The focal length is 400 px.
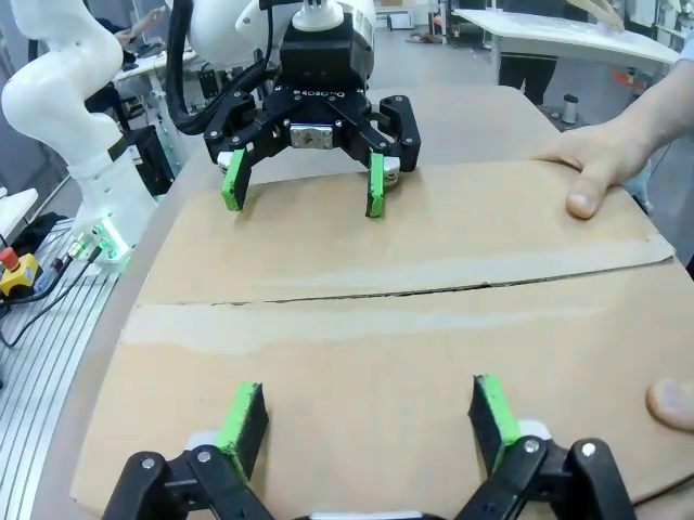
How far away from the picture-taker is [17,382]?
559mm

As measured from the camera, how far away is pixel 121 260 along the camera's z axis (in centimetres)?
70.5

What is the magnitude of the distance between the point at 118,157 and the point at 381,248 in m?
0.63

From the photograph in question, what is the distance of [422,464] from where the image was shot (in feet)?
0.41

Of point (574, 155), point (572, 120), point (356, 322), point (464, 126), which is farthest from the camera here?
point (572, 120)

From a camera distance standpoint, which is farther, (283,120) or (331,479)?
(283,120)

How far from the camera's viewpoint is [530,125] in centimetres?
48.3

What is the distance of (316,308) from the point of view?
19.0 centimetres

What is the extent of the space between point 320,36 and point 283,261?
16.6 cm

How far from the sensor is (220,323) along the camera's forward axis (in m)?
0.19

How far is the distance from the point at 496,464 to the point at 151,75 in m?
2.60

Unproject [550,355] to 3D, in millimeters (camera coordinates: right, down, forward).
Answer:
(88, 35, 149)

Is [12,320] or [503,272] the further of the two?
[12,320]

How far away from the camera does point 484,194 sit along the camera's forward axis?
0.24 meters

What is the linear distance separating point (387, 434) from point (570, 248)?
0.15m

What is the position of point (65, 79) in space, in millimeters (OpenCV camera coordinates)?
(-441, -310, 471)

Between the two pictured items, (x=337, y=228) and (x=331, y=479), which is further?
(x=337, y=228)

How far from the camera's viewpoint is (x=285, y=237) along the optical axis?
237mm

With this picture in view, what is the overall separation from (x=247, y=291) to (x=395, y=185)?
0.408 feet

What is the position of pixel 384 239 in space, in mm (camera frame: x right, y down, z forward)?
(25, -19, 222)

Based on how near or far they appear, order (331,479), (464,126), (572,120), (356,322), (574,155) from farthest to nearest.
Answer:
1. (572,120)
2. (464,126)
3. (574,155)
4. (356,322)
5. (331,479)

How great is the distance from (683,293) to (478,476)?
0.538 feet

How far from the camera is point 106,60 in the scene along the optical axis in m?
0.55
